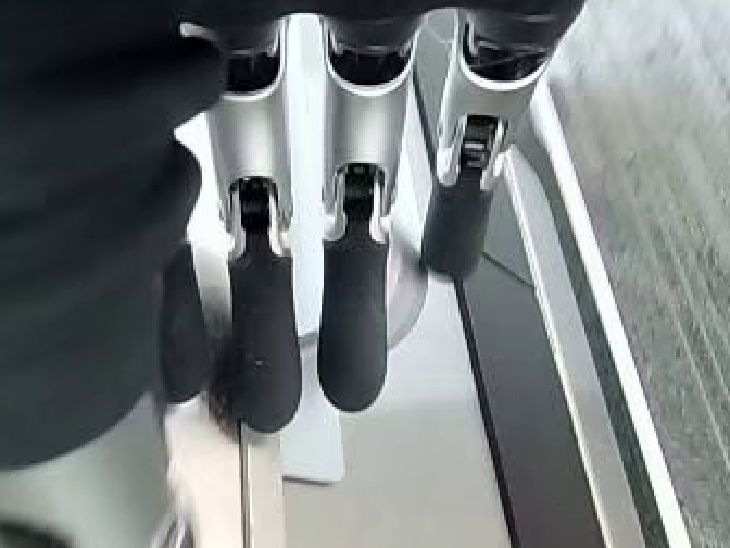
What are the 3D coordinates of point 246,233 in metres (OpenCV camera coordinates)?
(-0.023, -0.007, 0.127)

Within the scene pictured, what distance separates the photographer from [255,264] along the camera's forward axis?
0.434 feet

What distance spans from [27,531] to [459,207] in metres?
0.101

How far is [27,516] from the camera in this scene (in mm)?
93

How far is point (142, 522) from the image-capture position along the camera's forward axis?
101mm

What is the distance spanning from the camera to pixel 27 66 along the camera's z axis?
0.048 metres

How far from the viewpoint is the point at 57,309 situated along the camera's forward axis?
60mm

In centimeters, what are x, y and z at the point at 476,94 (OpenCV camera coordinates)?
(2.0, -3.2, 12.5)

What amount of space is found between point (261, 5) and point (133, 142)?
0.094ft

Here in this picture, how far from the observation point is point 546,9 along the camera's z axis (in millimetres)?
90

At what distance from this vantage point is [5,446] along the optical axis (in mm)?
71

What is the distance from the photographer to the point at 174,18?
0.058m

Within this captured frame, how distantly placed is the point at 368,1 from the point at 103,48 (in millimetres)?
36

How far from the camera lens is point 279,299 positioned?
0.455 feet

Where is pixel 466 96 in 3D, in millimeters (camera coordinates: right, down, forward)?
(18, -32, 126)
